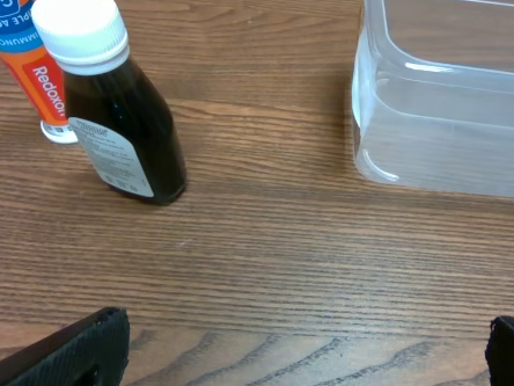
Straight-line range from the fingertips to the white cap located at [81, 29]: 13.2 centimetres.
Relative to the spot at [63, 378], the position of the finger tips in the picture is higher.
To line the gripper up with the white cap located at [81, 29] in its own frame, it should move 8.2 centimetres left and 6.7 centimetres up.
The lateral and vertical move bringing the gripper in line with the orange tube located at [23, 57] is 14.6 centimetres left and 5.3 centimetres up.
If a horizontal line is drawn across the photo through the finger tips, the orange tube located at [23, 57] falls above it.
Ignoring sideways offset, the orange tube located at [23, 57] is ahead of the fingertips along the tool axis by 13.3 centimetres.
